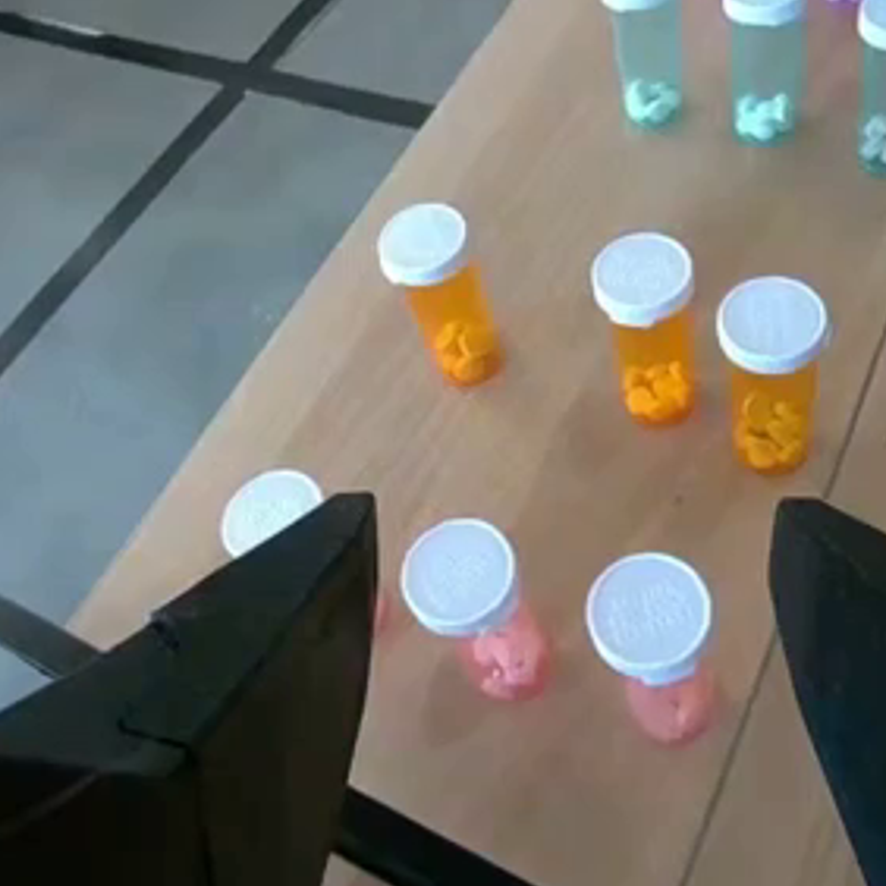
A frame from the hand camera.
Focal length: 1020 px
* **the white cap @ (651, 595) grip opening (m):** 0.026
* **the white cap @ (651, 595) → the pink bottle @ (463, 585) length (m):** 0.043
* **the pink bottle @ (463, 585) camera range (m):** 0.231
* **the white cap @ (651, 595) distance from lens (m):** 0.220
